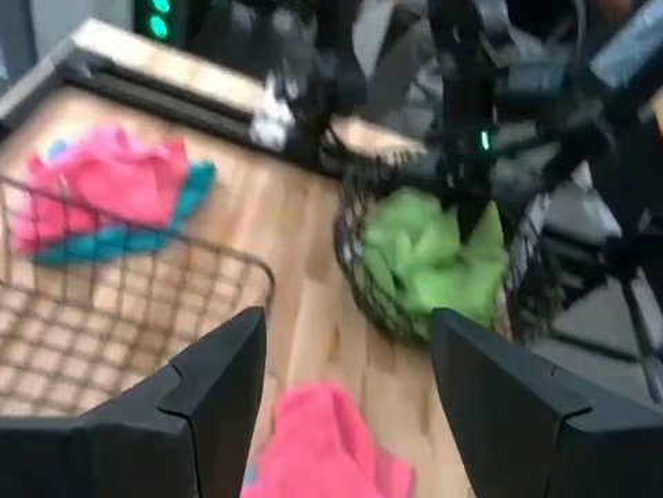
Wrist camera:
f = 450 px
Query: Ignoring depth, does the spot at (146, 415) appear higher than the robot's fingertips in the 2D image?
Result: No.
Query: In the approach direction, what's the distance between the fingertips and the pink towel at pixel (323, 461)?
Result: 8.8 inches.
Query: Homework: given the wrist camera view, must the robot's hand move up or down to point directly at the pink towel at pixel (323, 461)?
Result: The answer is down.
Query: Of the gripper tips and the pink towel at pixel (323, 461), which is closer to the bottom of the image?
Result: The pink towel at pixel (323, 461) is closer to the bottom edge than the gripper tips.
